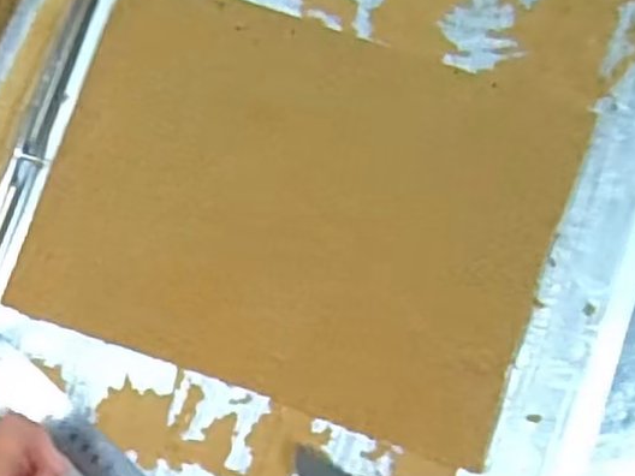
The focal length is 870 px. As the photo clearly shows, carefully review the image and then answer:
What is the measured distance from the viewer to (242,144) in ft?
1.837

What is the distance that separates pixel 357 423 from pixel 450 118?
201 millimetres

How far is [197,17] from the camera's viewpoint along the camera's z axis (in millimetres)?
567

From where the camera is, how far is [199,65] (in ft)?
1.848

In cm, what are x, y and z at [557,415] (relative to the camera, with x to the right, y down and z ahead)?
(14.9, 11.0, 54.8)

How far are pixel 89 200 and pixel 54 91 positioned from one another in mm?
98

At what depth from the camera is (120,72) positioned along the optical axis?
56.0 cm

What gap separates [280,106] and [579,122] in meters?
0.186

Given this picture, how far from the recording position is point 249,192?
0.556 meters

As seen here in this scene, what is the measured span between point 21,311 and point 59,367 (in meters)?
0.043

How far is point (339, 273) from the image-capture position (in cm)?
54.8

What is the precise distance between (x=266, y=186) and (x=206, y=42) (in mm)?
101

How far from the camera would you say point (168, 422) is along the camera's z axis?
54.0 cm

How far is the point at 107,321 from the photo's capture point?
0.542 m

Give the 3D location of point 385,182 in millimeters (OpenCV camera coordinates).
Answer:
(42, -35, 556)

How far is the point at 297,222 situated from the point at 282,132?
0.196 feet

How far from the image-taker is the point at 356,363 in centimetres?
54.2

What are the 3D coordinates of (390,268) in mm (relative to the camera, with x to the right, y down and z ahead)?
(45, 19, 546)
